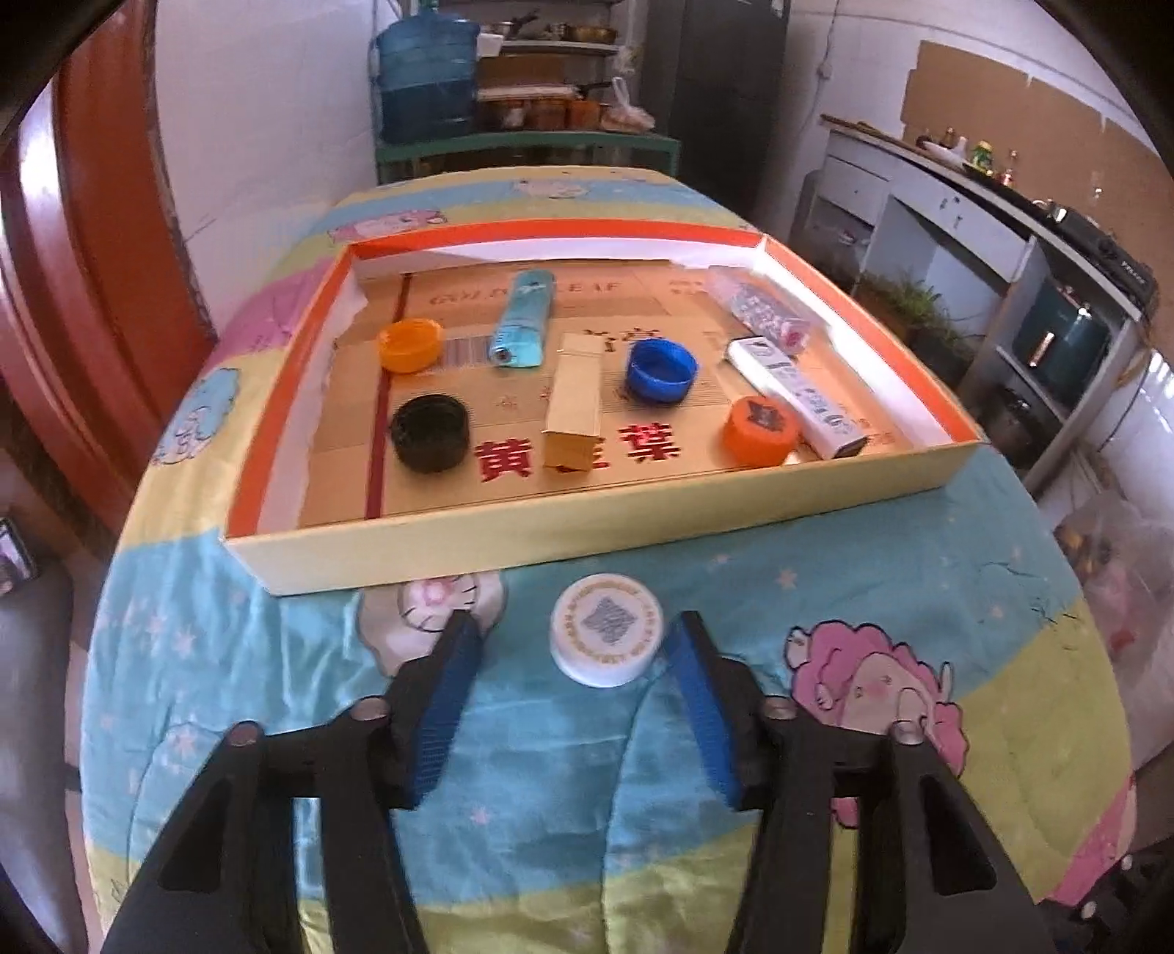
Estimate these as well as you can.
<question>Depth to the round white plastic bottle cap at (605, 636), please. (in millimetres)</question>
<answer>113</answer>
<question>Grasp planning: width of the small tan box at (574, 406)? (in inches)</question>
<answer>0.7</answer>
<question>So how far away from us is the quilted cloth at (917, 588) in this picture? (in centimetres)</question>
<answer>13.8</answer>
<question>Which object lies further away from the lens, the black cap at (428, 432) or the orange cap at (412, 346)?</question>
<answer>orange cap</answer>
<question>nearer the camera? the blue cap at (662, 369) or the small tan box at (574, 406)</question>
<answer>small tan box</answer>
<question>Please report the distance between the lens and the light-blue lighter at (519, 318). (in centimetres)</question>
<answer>19.6</answer>
